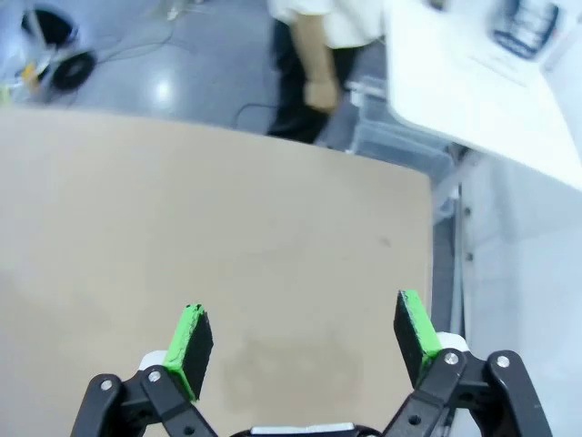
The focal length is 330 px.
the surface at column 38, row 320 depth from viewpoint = 343 mm
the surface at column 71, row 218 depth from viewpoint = 419 mm
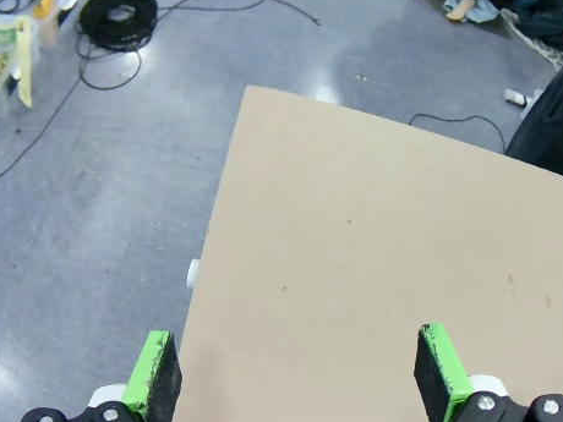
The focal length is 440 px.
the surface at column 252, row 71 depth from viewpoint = 1730 mm
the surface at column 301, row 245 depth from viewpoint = 418 mm
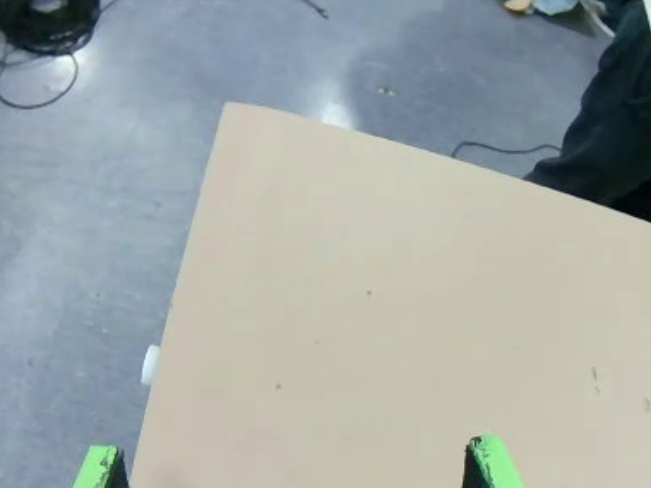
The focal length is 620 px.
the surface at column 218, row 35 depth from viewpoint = 1826 mm
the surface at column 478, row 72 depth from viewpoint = 2041 mm
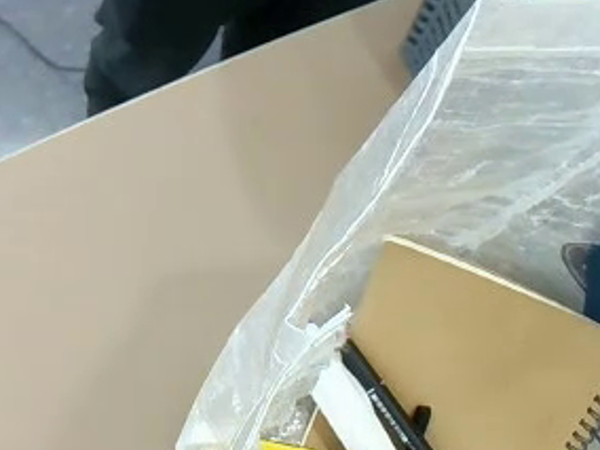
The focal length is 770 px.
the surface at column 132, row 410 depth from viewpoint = 397 mm
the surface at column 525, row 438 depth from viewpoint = 343 mm
